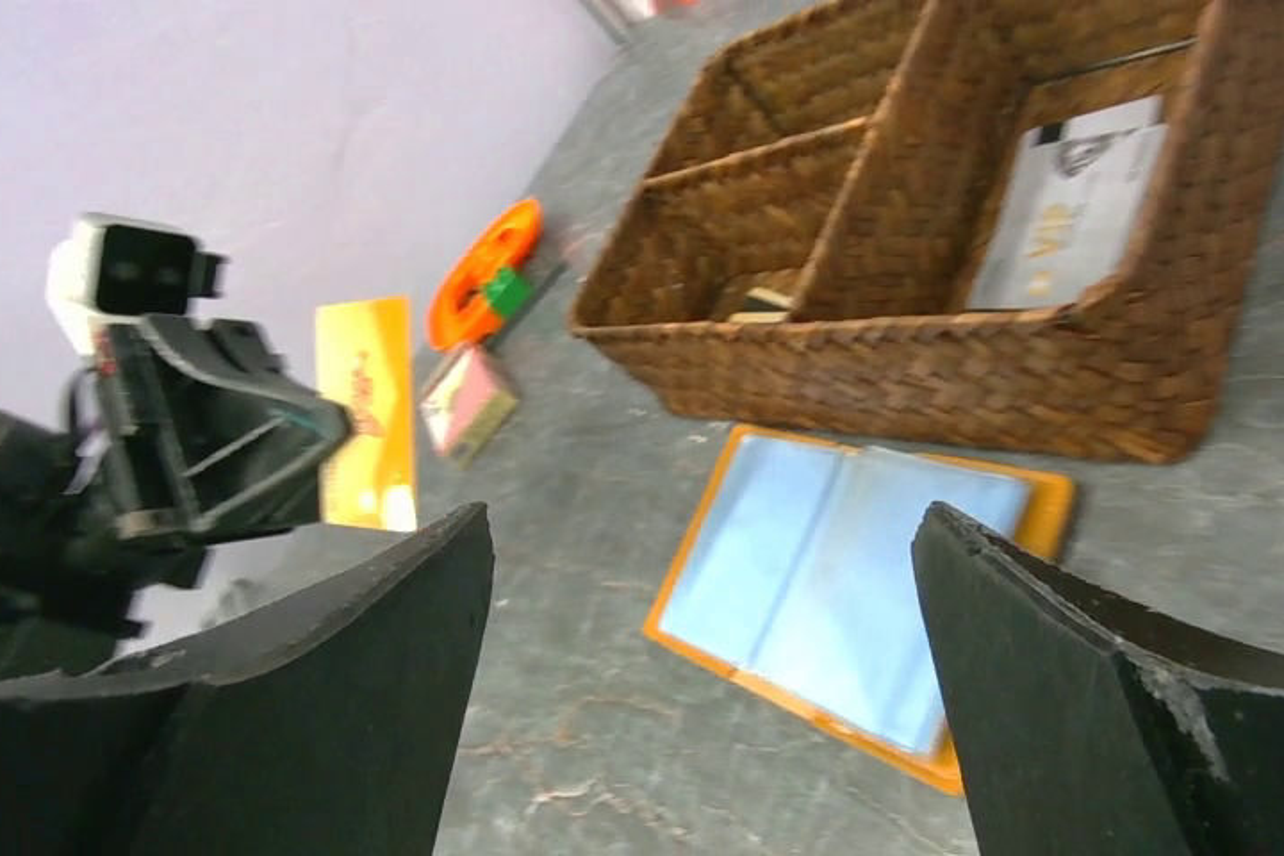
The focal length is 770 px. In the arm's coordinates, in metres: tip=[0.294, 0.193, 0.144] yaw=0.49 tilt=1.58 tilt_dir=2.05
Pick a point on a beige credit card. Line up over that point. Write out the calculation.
Beige credit card: at (366, 325)
Spot straight below the gripper: (984, 714)
Offset right in the picture: about -0.138 m
Offset up in the picture: about 0.127 m
Picture right, in the arm's axes = (cos(yaw), sin(yaw)) = (cos(0.49), sin(0.49)) = (0.882, 0.471)
Picture up, in the arm's axes = (-sin(yaw), cos(yaw)) = (-0.471, 0.882)
Move = offset right * picture right + offset up * picture up = -0.138 * (0.882, 0.471) + 0.127 * (-0.471, 0.882) = (-0.182, 0.047) m
Goal = tip + move = (0.294, 0.193) + (-0.182, 0.047) = (0.112, 0.240) m
Length of the move = sqrt((-0.182)^2 + 0.047^2) = 0.188 m
Already lined up (within 0.02 m)? 0.188 >= 0.02, so no
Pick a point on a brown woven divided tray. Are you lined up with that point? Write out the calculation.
Brown woven divided tray: at (764, 164)
Spot straight below the gripper: (984, 714)
Offset right in the picture: about -0.016 m
Offset up in the picture: about 0.224 m
Picture right, in the arm's axes = (cos(yaw), sin(yaw)) = (cos(0.49), sin(0.49)) = (0.882, 0.471)
Picture up, in the arm's axes = (-sin(yaw), cos(yaw)) = (-0.471, 0.882)
Move = offset right * picture right + offset up * picture up = -0.016 * (0.882, 0.471) + 0.224 * (-0.471, 0.882) = (-0.120, 0.190) m
Goal = tip + move = (0.294, 0.193) + (-0.120, 0.190) = (0.174, 0.383) m
Length of the move = sqrt((-0.120)^2 + 0.190^2) = 0.225 m
Lined up (within 0.02 m)? 0.225 >= 0.02, so no
